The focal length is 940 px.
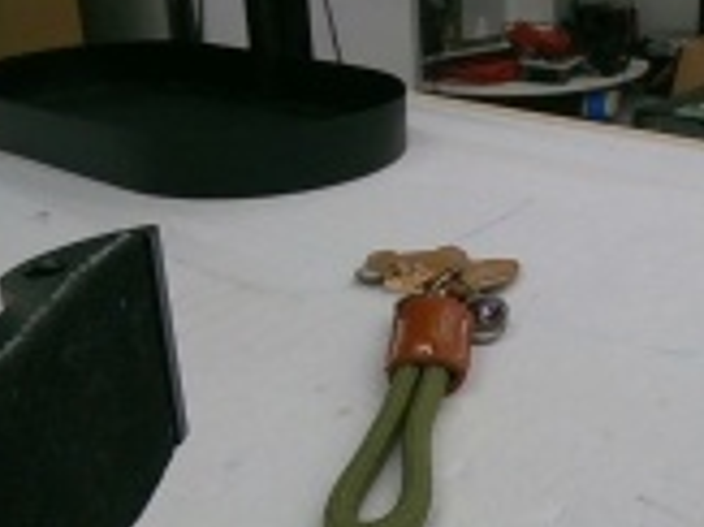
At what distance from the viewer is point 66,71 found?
2.130ft

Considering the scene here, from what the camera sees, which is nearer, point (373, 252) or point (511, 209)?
point (373, 252)

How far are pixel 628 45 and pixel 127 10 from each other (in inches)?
68.70

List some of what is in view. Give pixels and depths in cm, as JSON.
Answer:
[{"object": "keychain", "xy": [416, 403], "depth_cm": 24.1}]

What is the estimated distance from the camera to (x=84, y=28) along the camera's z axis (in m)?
2.277

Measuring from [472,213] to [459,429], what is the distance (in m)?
0.159

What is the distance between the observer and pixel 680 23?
3.188 meters

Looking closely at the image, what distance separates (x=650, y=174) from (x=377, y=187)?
125 mm

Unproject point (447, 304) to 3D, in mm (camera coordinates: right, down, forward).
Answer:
(29, 12, 277)

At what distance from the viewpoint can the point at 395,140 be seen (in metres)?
0.460

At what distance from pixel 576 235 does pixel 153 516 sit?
19.8 cm

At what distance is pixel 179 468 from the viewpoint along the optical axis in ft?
0.789

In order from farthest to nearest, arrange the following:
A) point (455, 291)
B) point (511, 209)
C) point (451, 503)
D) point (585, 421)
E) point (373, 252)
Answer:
point (511, 209), point (373, 252), point (455, 291), point (585, 421), point (451, 503)

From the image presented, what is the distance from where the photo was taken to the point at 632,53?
10.207 ft

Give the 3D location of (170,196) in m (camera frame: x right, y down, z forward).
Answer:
(-0.077, -0.030, 0.437)

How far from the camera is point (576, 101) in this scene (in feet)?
9.519

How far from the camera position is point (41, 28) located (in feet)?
6.361

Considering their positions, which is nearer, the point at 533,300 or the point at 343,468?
the point at 343,468
